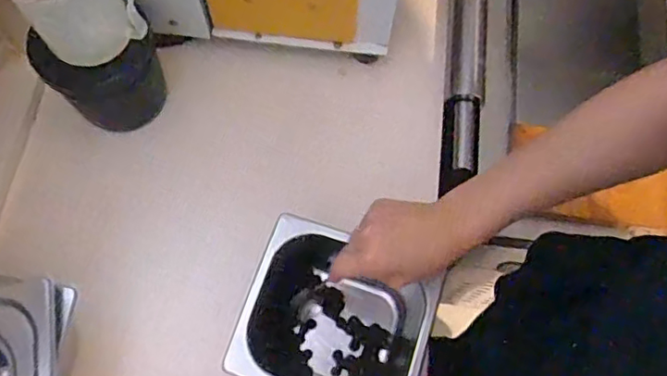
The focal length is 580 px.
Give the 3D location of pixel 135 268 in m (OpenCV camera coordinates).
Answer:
(-0.239, 0.096, 0.695)

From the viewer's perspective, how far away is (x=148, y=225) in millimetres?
721

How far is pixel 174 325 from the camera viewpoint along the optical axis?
68.1cm

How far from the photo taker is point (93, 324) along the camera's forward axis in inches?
24.87

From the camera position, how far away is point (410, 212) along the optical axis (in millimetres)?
490

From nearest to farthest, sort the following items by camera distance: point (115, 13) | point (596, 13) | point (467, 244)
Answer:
point (467, 244) → point (115, 13) → point (596, 13)

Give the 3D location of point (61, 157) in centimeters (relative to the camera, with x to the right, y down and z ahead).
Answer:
(-32.2, -3.6, 67.6)

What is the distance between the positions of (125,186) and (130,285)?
0.123m

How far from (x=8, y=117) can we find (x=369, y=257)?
52.2 cm

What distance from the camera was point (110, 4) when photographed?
0.542 metres

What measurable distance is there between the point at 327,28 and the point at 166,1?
0.625 ft

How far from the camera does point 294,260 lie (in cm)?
63.9

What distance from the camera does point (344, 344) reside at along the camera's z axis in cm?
62.7

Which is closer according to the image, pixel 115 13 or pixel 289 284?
pixel 115 13

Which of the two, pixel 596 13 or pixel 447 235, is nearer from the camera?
pixel 447 235

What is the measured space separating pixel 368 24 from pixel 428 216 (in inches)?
11.28

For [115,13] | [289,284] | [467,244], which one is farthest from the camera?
[289,284]

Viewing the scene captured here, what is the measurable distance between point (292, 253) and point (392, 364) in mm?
159

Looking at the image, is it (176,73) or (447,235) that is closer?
(447,235)

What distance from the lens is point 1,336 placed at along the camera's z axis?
0.518 metres

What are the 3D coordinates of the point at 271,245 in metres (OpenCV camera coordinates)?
(-0.061, 0.056, 0.566)

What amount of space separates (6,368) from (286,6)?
0.458 meters

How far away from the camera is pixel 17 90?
722mm
